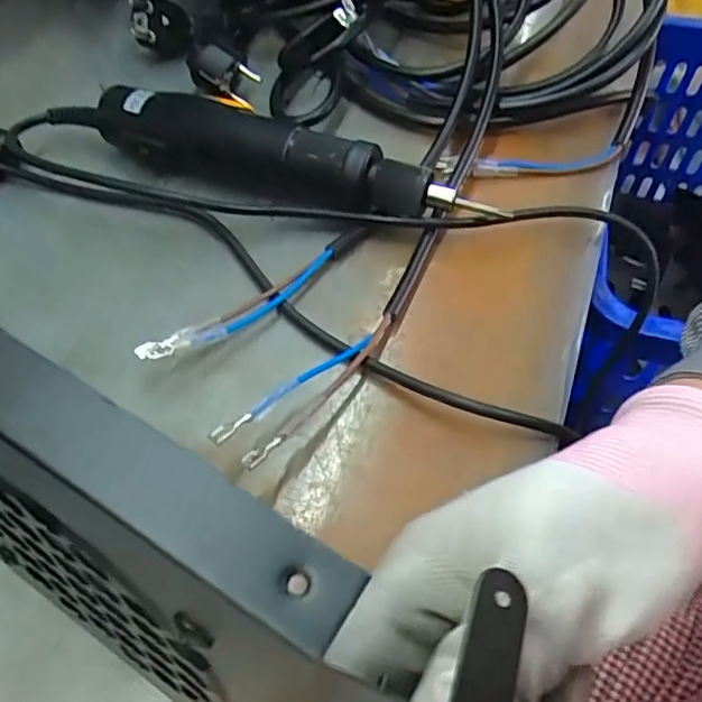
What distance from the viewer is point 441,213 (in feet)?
1.11

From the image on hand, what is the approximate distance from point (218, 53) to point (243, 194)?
0.11 meters

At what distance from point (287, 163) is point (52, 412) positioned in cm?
27.3

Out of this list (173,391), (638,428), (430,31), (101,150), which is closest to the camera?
(638,428)

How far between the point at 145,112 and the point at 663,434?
1.089 ft

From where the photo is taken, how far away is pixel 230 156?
367mm

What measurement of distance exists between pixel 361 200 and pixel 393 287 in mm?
55

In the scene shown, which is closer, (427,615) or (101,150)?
(427,615)

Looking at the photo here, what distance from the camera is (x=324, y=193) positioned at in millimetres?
355

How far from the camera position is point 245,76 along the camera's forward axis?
420 mm

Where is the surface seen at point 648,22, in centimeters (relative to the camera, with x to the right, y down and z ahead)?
(17.6, -19.4, 37.0)

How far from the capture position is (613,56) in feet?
1.23

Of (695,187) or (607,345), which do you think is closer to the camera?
(607,345)

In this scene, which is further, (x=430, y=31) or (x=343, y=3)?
(x=430, y=31)

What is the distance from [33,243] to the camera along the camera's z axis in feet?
1.18

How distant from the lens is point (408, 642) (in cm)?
15.9

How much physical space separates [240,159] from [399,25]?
0.22 metres

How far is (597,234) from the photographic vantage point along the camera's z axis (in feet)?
1.17

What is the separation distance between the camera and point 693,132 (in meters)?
0.72

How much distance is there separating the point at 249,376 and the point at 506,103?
0.24 meters

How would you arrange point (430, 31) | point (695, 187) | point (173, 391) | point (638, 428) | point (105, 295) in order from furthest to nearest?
point (695, 187)
point (430, 31)
point (105, 295)
point (173, 391)
point (638, 428)

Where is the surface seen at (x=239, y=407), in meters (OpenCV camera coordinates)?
(-0.052, 0.026, 0.290)

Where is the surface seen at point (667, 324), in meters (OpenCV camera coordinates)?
(0.206, -0.017, 0.407)
